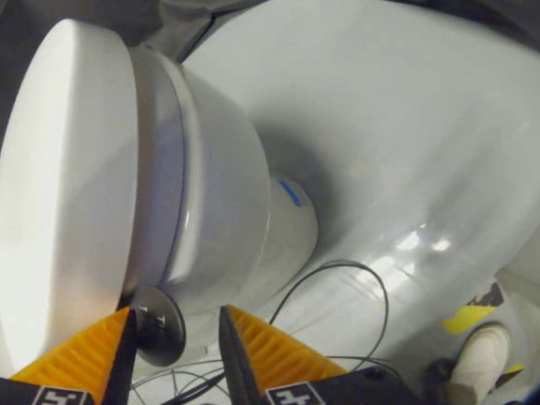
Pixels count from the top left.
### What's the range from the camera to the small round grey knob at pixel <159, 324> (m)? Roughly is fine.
0.11 m.

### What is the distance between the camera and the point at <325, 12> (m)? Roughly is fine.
Somewhere near 0.51 m.

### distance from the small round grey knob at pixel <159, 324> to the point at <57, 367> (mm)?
They're about 49 mm apart.

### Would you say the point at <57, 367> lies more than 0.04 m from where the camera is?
yes

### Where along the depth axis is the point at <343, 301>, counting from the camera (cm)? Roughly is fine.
42 cm.

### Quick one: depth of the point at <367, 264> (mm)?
Looks like 421 mm.

